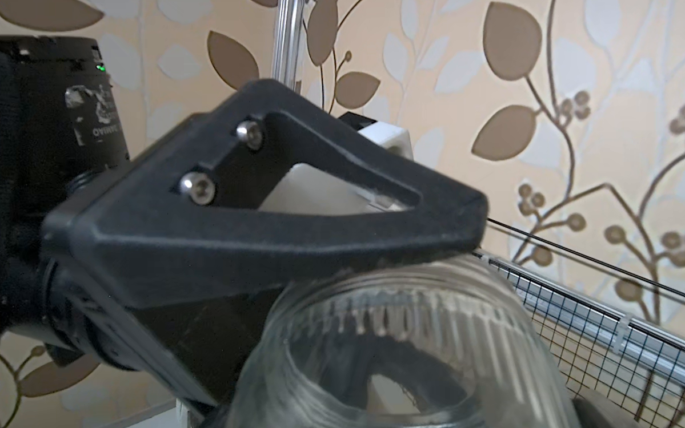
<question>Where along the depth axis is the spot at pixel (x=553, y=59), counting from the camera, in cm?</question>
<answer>about 40.4 centimeters</answer>
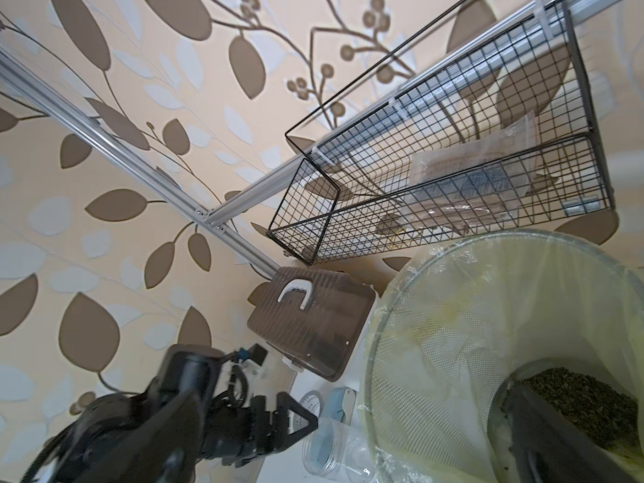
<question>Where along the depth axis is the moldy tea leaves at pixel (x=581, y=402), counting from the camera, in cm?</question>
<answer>about 38.4 centimeters</answer>
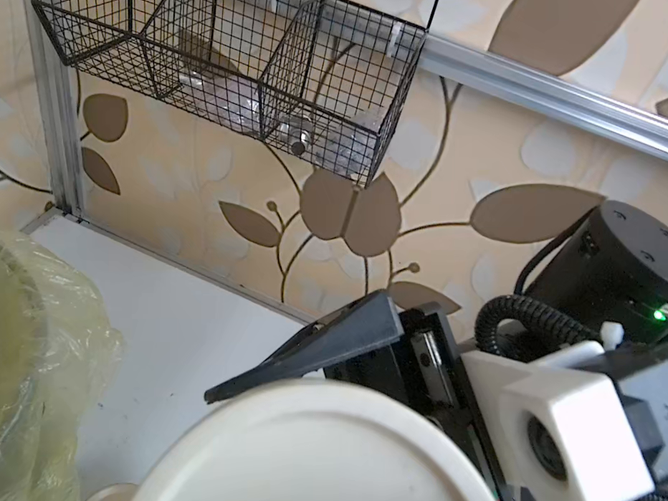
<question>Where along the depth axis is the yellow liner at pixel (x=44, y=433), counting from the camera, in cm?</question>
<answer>about 27.7 centimeters</answer>
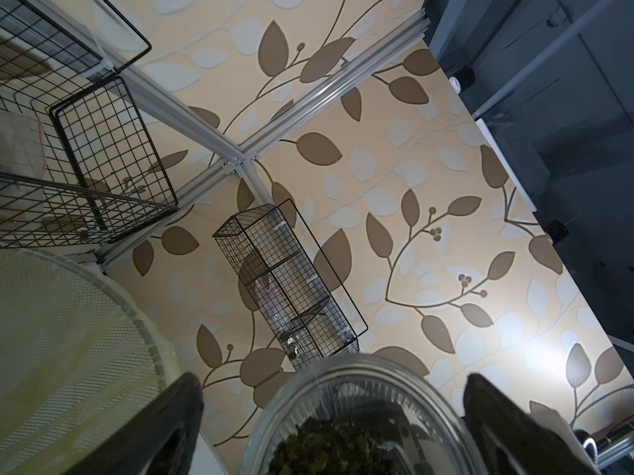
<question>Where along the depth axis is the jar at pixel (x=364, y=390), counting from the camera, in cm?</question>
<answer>about 9.8 centimeters</answer>
